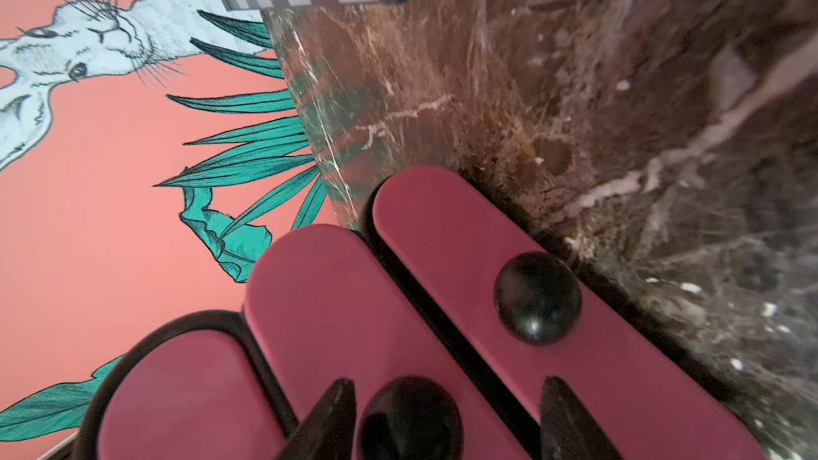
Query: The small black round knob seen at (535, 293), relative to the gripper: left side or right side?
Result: right
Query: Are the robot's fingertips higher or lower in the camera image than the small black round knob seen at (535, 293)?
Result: In the camera image, the robot's fingertips appear lower than the small black round knob seen at (535, 293).
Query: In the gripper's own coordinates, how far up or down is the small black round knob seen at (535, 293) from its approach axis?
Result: Estimate: 0.3 inches up.
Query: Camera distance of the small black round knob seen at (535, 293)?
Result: I'd say 4.6 inches.
